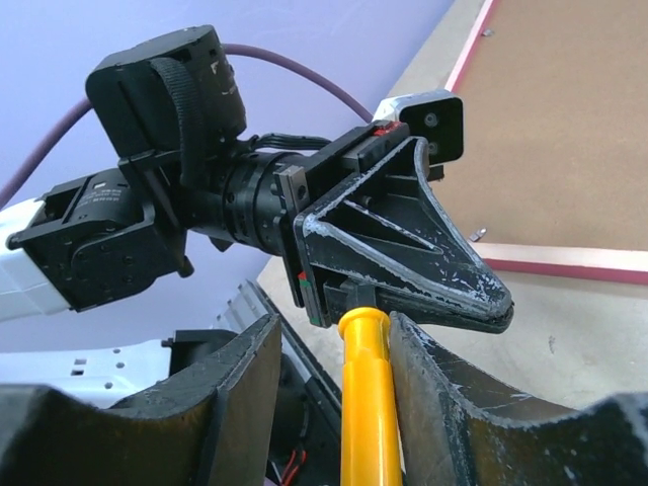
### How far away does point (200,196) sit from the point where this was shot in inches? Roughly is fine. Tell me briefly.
10 in from the camera.

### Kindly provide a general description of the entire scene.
A robotic arm with black joints and a scuffed black gripper extends across the view from the left. A bright yellow cylindrical object stands upright between the dark jaws in the foreground, with its top close to the other gripper. A brown board with a pink and pale edge lies on a light surface at the right, and a pale purple background fills the upper left.

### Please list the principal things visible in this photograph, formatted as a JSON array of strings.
["black robotic arm with a gripper", "yellow cylindrical object", "black gripper jaws in the foreground", "purple cable", "brown board with a pink and pale edge", "white robot arm sections", "pale purple wall"]

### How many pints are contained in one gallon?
One gallon contains eight pints.

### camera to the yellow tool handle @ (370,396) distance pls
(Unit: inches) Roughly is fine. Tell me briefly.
About 5 in from the camera.

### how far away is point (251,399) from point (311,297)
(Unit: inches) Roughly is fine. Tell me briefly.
Just about 4 in.

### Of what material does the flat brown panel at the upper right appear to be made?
Fibreboard or a similar wood-based board.

